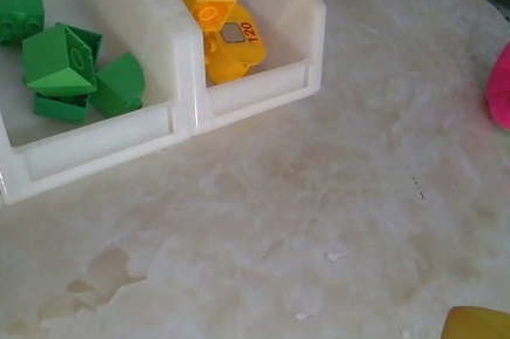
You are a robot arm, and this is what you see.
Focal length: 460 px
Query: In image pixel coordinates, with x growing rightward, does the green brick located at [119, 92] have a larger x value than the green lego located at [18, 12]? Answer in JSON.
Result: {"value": "yes"}
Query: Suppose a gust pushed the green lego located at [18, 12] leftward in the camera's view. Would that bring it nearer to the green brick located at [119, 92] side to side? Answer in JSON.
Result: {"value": "no"}
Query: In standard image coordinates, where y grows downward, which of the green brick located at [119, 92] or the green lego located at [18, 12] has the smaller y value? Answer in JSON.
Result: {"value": "the green lego"}
